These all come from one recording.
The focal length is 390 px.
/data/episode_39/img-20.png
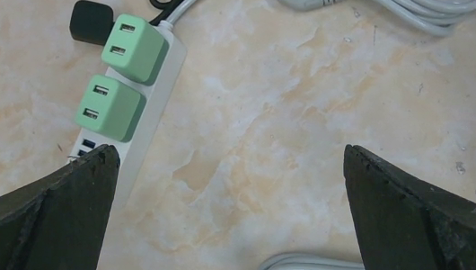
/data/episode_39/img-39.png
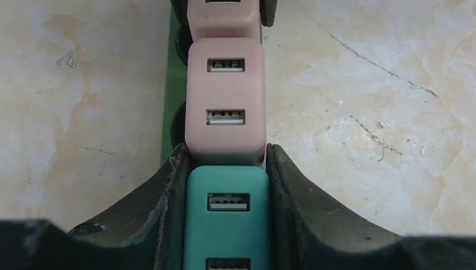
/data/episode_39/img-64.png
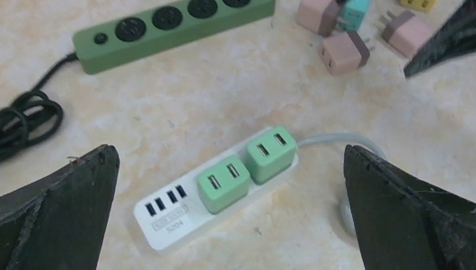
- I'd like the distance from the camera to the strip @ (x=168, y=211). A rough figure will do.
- approximately 350 mm
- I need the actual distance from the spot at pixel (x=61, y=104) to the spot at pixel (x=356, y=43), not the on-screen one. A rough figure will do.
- approximately 344 mm
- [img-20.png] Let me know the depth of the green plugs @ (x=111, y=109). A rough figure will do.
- approximately 269 mm
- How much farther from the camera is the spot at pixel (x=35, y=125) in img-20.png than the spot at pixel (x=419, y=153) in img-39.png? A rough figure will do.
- 166 mm
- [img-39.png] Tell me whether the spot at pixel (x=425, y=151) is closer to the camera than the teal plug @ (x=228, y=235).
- no
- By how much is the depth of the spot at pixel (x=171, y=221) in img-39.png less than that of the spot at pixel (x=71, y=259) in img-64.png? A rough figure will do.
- 28 mm
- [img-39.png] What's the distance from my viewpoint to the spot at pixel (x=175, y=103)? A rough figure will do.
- approximately 171 mm
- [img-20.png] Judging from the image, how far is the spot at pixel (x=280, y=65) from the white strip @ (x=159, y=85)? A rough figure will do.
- approximately 103 mm
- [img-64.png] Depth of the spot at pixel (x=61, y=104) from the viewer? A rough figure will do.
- approximately 428 mm
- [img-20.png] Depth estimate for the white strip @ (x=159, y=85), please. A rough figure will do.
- approximately 320 mm
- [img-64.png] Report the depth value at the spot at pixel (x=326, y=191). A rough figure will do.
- approximately 394 mm
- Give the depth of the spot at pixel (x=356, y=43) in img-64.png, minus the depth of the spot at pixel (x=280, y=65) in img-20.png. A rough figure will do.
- 115 mm
